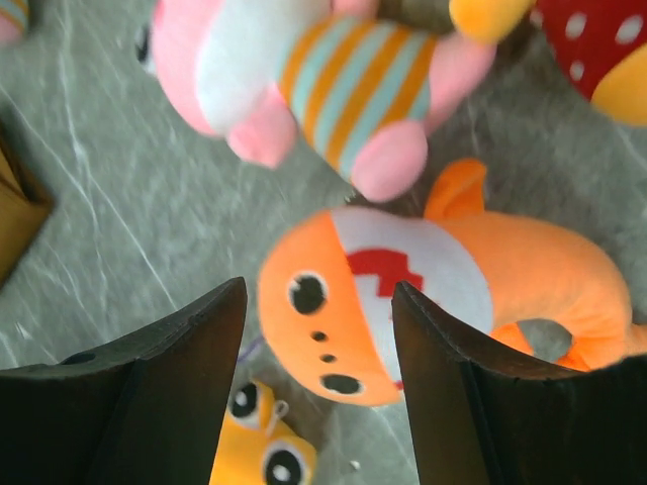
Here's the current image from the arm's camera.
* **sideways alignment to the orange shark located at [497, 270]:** 3.3 inches right
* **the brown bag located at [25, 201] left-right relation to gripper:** left
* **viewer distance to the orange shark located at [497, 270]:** 7.3 inches
